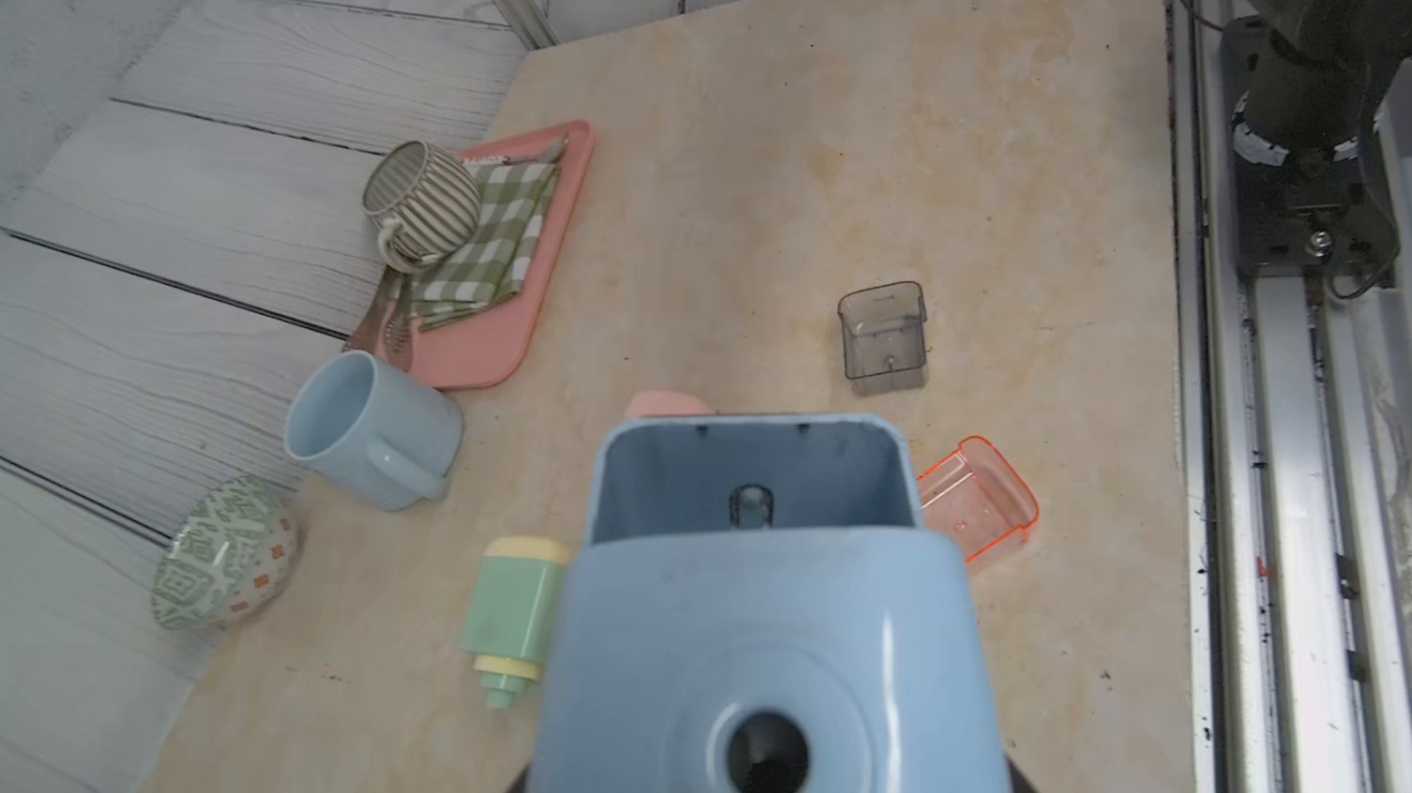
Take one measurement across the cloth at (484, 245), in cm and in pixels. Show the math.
Actual size ≈ 17.3 cm
Opposite edges: (448, 323), (525, 162)
Apparent size = sqrt((525 - 448)^2 + (323 - 162)^2) = 178 px
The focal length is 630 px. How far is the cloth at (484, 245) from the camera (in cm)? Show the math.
Distance from the camera = focal length * actual size / apparent size = 630 * 17.3 / 178 = 61.2 cm
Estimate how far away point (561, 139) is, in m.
0.636
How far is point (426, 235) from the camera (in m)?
0.587
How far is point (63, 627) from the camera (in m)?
0.451
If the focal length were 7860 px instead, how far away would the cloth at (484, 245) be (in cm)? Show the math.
Distance from the camera = focal length * actual size / apparent size = 7860 * 17.3 / 178 = 763.9 cm
